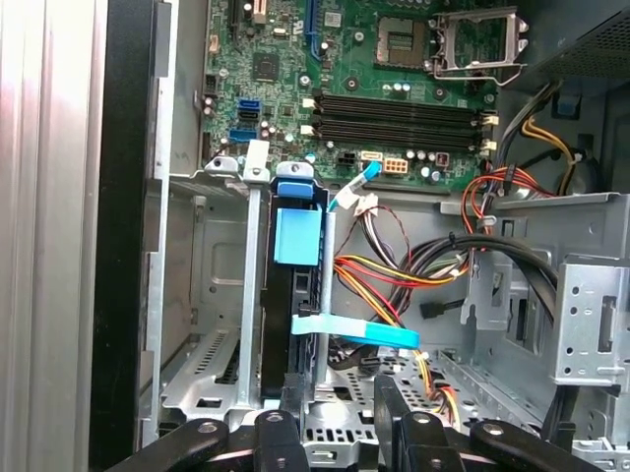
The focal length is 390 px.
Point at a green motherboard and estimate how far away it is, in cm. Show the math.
Pixel: (296, 51)
Edge pixels: (205, 95), (494, 95)
Size in the image = 494 - 205 = 289 px
True size ≈ 24.2 cm
Depth = focal length · true size / size in the image = 390 · 24.2 / 289 = 32.7 cm
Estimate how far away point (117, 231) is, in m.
0.163
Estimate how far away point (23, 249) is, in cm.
33.0
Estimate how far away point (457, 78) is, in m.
0.321
